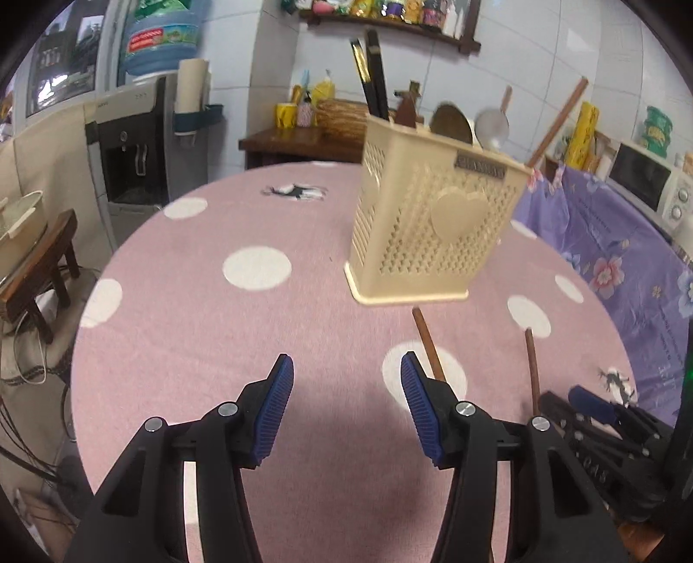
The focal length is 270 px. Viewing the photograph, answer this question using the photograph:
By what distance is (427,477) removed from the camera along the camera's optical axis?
0.439 ft

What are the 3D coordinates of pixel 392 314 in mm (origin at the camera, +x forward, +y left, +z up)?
(239, -41, -22)

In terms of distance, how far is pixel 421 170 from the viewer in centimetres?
15.8

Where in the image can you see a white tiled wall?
(497,78)

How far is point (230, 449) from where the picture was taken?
0.199 feet

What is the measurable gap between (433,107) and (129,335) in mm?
1271

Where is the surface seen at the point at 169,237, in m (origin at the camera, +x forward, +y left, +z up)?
(0.273, 0.221, 0.066)

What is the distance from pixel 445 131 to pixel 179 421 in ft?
0.98

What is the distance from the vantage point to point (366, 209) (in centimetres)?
20.4

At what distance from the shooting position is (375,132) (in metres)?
0.17

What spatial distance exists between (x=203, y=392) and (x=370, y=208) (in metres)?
0.18

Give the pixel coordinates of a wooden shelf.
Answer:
(390, 26)

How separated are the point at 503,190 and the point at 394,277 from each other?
122 mm

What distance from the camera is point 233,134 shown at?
743 millimetres

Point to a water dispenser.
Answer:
(129, 143)

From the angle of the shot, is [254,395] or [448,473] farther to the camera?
[448,473]

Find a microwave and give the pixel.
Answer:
[650,182]

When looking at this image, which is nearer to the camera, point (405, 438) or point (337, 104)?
point (405, 438)

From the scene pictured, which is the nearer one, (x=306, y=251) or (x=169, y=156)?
(x=306, y=251)

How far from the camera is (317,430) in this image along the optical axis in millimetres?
152

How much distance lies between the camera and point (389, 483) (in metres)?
0.13
